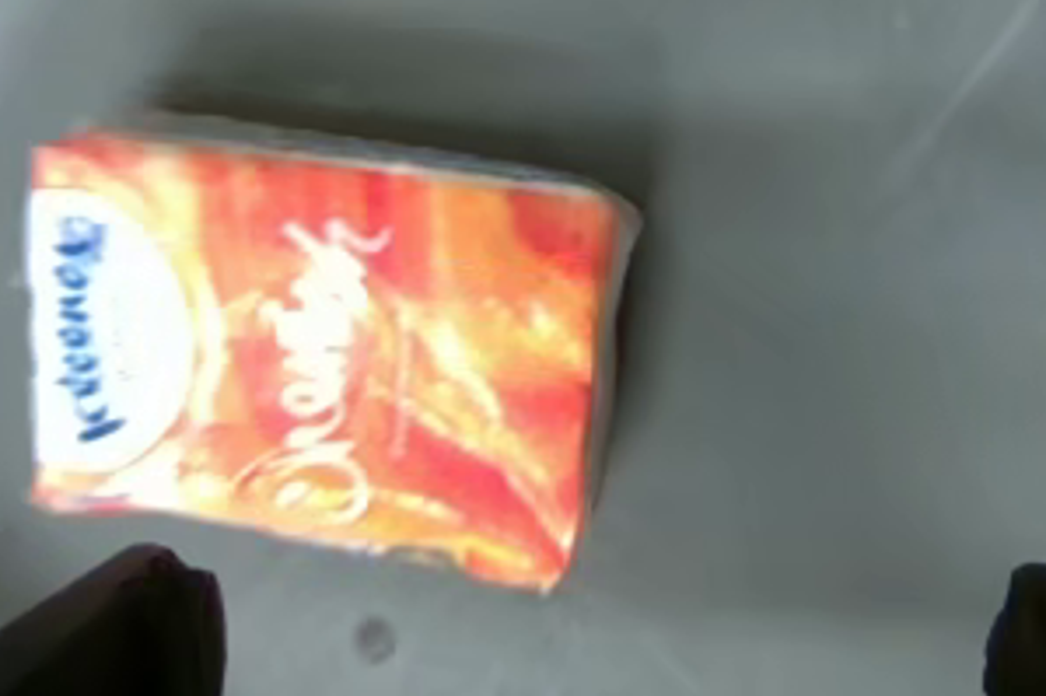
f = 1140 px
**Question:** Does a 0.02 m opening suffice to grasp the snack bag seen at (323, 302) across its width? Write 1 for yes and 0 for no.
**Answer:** 0

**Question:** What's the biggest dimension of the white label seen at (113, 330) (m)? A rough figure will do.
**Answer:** 0.04

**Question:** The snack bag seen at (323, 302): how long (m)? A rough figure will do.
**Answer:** 0.07

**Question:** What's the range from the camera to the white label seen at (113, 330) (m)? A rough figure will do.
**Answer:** 0.14

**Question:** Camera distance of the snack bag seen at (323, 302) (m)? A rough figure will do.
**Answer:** 0.14

